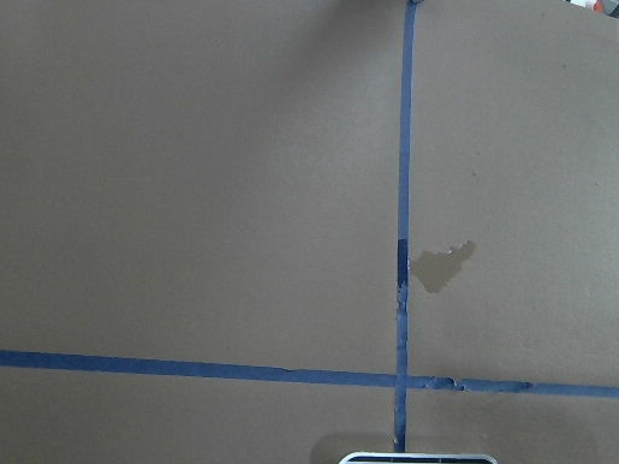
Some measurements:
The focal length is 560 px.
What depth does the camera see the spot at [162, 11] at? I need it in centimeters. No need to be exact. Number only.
43

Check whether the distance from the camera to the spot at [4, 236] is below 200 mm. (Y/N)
N

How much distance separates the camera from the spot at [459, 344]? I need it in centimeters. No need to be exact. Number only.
48

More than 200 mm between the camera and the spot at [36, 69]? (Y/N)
Y

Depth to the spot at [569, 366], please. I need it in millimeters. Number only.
522

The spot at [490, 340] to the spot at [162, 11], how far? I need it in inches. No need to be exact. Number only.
15

